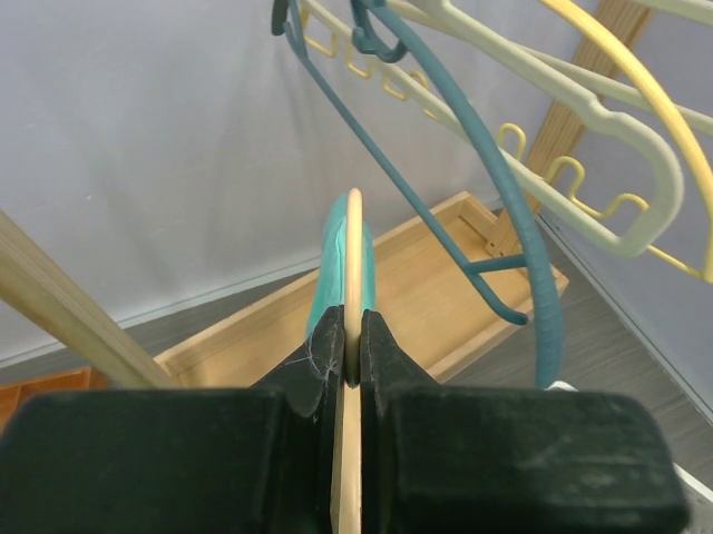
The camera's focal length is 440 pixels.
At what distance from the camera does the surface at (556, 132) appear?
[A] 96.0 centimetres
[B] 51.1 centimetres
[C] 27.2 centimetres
B
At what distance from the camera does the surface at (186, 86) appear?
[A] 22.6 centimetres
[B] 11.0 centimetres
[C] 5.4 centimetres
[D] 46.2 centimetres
D
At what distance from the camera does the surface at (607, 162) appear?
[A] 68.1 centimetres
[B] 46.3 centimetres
A
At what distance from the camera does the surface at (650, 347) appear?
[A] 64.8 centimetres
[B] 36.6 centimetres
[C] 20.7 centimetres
A
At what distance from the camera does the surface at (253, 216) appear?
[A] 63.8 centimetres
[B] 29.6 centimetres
A
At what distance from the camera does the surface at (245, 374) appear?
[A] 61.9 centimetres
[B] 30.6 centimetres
A
